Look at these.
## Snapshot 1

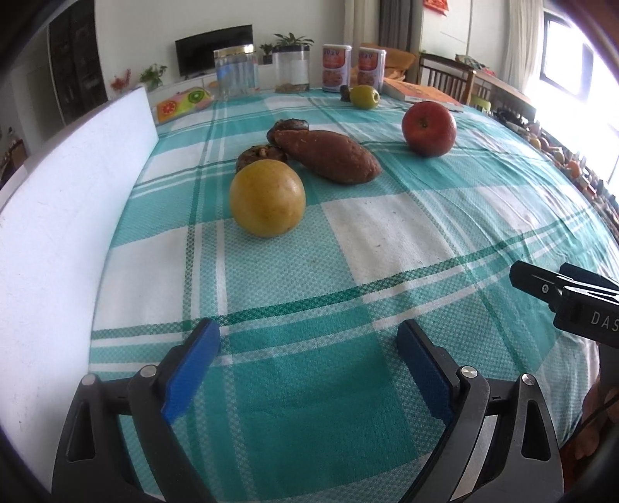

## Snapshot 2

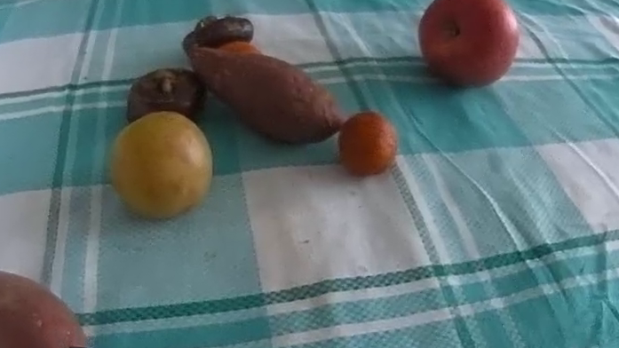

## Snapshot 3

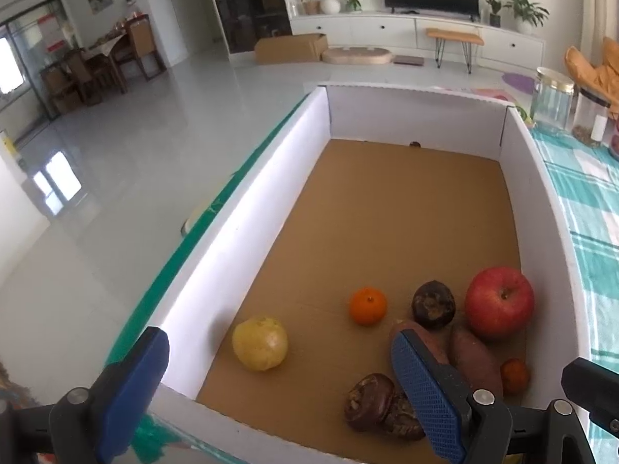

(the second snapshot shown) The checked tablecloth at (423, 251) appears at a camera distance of 25.3 cm.
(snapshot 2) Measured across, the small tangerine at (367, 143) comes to 3.1 cm.
